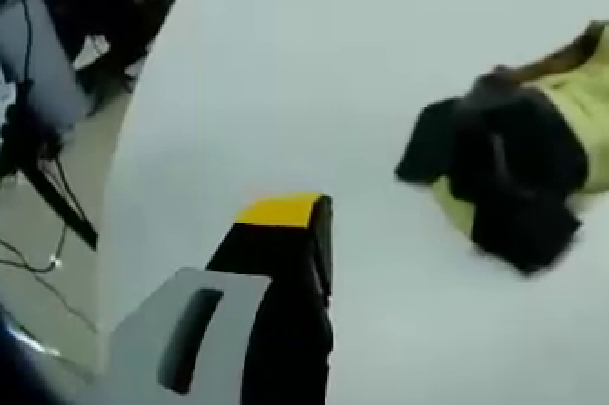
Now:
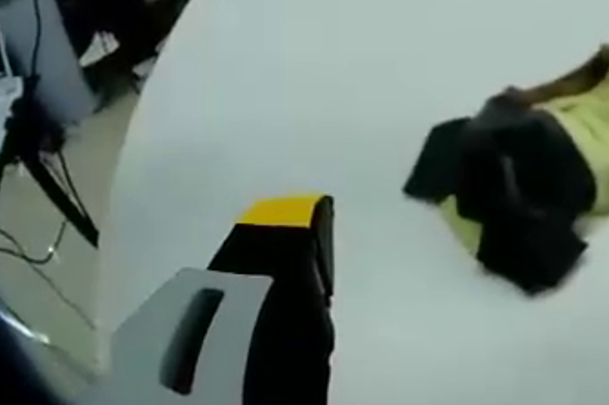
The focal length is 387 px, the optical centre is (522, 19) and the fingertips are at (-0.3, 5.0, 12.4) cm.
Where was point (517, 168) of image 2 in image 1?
[507, 148]
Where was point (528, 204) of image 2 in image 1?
[517, 184]
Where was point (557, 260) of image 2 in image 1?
[550, 240]
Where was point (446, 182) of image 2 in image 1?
[437, 163]
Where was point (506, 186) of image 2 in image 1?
[496, 165]
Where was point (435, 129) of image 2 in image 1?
[425, 110]
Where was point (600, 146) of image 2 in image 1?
[591, 122]
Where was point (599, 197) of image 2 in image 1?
[590, 174]
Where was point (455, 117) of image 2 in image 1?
[445, 98]
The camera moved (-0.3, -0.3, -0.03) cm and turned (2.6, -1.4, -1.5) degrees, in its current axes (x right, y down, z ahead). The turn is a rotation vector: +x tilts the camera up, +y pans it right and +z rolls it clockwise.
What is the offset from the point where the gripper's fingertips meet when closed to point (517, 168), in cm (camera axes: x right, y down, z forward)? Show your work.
Same point in image 1: (507, 148)
Lens distortion: small
Corrected for the turn = (507, 148) rotated by (-2.6, 1.4, 1.5) degrees = (513, 167)
Disparity in x = 513 − 517 = -4 px, too small to triangulate
Depth by eye ≈ 25.0 cm
Right of the camera ≈ -0.3 cm
Down from the camera ≈ 10.2 cm
Offset = (right, down, depth) − fingertips = (-0.3, 10.2, 25.0) − (-0.3, 5.0, 12.4) = (0.0, 5.2, 12.6) cm
Between the fingers? no
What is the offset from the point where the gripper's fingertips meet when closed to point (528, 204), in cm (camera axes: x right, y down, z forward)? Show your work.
Same point in image 1: (517, 184)
Lens distortion: too large to triangulate
Depth by eye ≈ 22.7 cm
Right of the camera ≈ 0.4 cm
Down from the camera ≈ 11.8 cm
Offset = (right, down, depth) − fingertips = (0.4, 11.8, 22.7) − (-0.3, 5.0, 12.4) = (0.7, 6.8, 10.3) cm
Between the fingers? no
